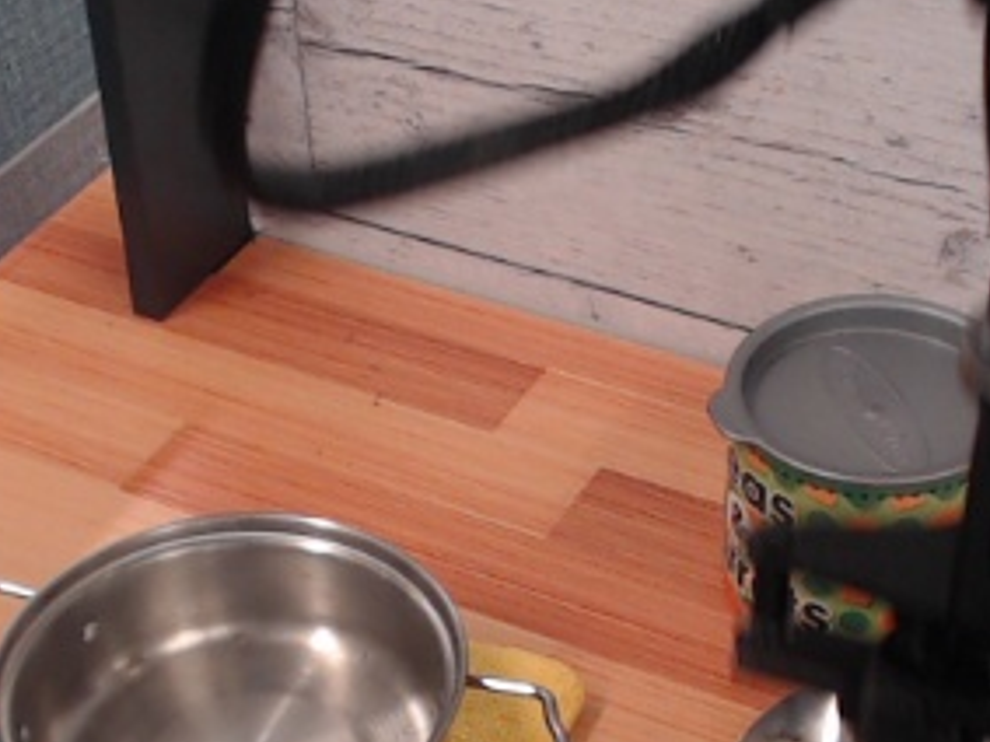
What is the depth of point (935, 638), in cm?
34.6
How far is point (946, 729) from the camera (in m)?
0.346
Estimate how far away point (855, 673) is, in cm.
35.6
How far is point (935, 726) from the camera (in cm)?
34.3
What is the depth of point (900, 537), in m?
0.350
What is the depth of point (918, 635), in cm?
34.7
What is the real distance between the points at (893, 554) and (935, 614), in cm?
1.6
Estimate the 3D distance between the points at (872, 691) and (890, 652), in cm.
0.8
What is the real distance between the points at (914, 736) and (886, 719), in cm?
0.5
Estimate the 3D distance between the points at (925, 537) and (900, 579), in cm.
1.3
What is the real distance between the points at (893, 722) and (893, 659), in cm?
1.0
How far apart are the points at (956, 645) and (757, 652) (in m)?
0.033
